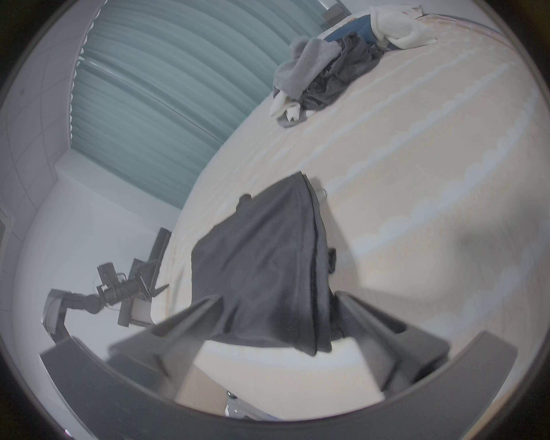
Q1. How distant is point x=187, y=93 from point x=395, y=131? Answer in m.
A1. Around 1.792 meters.

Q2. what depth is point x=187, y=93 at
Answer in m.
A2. Around 1.057 meters.

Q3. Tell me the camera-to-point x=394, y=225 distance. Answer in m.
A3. 0.095 meters, roughly.

